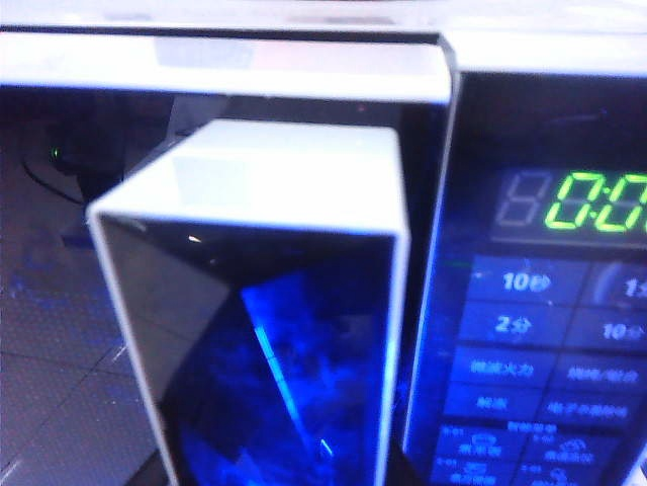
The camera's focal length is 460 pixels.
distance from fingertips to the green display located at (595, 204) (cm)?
About 8.3 centimeters.
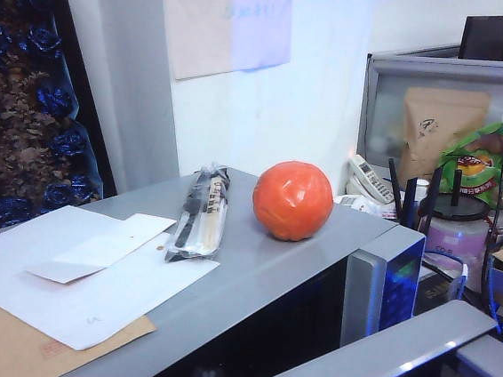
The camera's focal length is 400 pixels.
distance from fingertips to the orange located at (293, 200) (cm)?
About 26.6 centimeters.
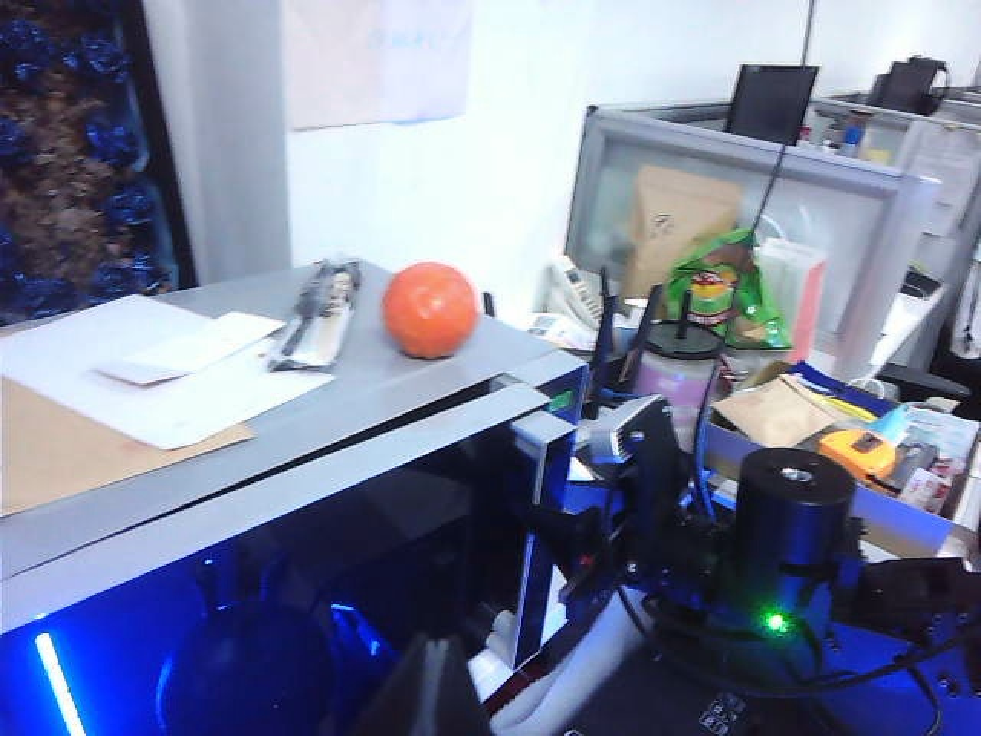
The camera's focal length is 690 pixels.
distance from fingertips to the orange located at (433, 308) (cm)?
About 43.3 centimeters.
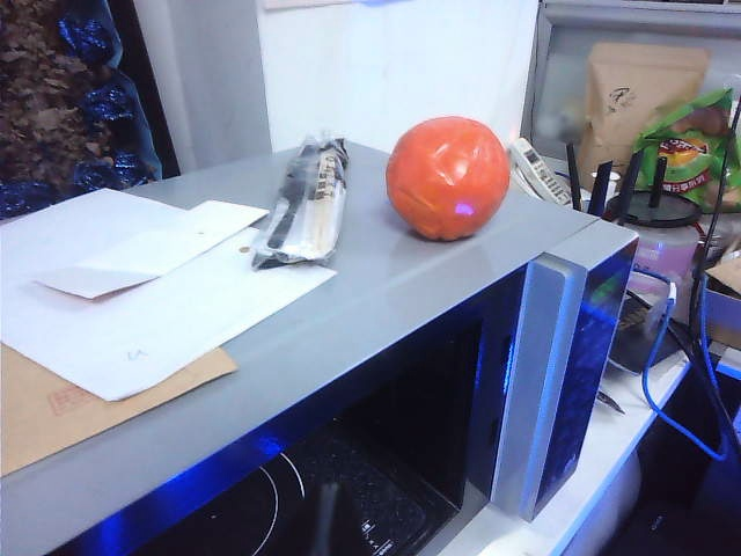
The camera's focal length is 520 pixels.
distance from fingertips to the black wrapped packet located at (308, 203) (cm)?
About 28.0 centimeters.
